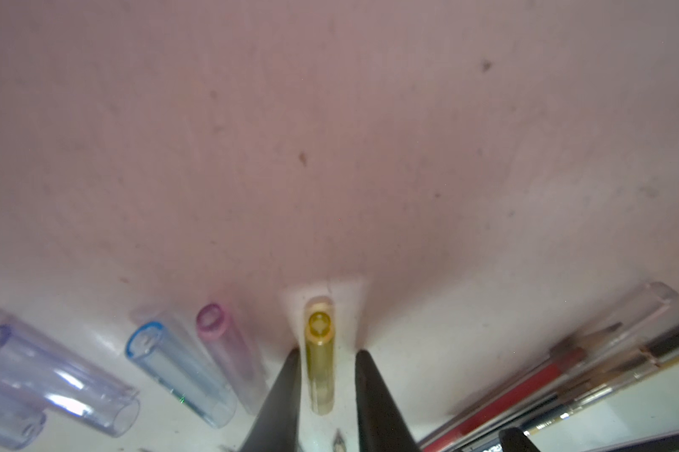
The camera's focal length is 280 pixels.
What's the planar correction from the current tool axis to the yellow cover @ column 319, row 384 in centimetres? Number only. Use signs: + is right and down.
(-0.3, +0.4)
